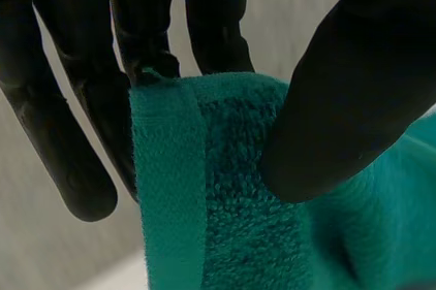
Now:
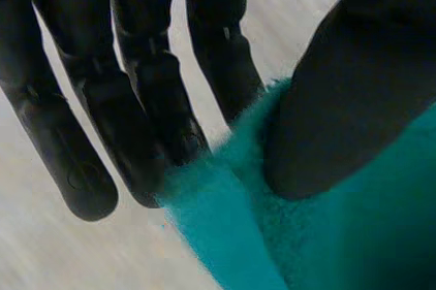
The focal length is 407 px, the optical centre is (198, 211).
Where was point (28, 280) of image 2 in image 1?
out of view
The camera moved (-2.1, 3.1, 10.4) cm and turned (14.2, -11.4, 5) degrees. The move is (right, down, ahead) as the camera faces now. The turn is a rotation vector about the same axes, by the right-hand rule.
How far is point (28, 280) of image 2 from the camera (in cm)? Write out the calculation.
Same point in image 1: out of view, so can't triangulate
Depth ≈ 52.8 cm
